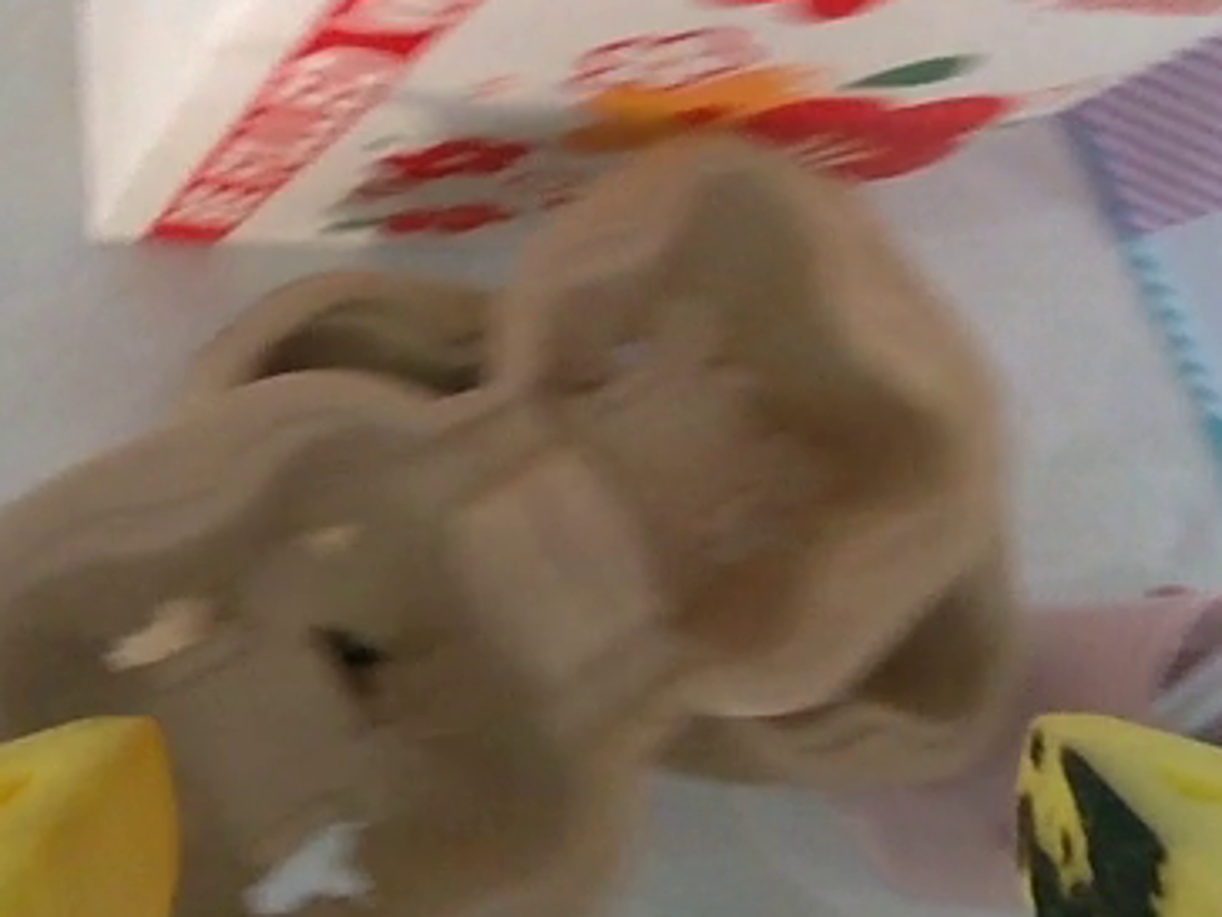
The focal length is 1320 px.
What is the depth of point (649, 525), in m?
0.287
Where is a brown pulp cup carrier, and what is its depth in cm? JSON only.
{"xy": [451, 552], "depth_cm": 23.1}
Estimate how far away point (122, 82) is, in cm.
29.1
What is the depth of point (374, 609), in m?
0.246
